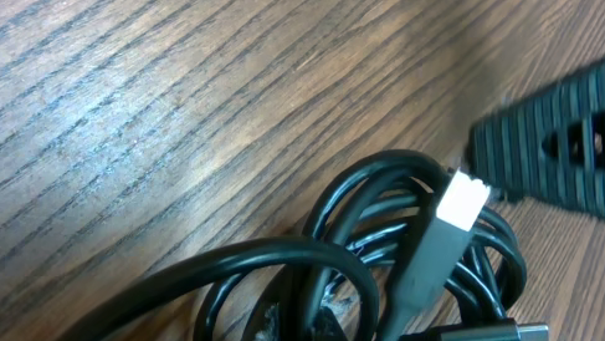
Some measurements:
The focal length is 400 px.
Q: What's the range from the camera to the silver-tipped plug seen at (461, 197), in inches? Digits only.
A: 4.3
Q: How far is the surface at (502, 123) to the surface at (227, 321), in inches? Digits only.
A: 3.8
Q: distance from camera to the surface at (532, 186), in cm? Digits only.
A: 9.5
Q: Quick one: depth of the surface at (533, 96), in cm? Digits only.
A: 9.5
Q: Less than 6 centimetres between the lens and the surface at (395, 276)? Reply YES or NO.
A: NO
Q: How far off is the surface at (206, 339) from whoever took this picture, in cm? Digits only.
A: 11.1
